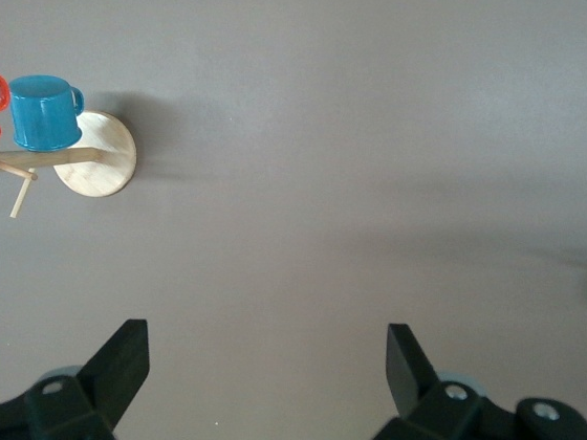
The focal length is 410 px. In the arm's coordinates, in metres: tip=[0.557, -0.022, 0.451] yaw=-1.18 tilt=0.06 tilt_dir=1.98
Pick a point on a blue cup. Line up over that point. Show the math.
Blue cup: at (46, 105)
Going straight down, the gripper lands at: (304, 207)
Offset right in the picture ~ -0.288 m
Offset up in the picture ~ 0.143 m
Picture right, in the arm's axes = (cos(yaw), sin(yaw)) = (cos(-1.18), sin(-1.18)) = (0.381, -0.925)
Picture up, in the arm's axes = (-sin(yaw), cos(yaw)) = (0.925, 0.381)
Move = offset right * picture right + offset up * picture up = -0.288 * (0.381, -0.925) + 0.143 * (0.925, 0.381) = (0.023, 0.321) m
Goal = tip + move = (0.557, -0.022) + (0.023, 0.321) = (0.580, 0.299) m
Length of the move = sqrt(0.023**2 + 0.321**2) = 0.322 m
Lined up before the move (within 0.02 m)? 0.322 >= 0.02, so no
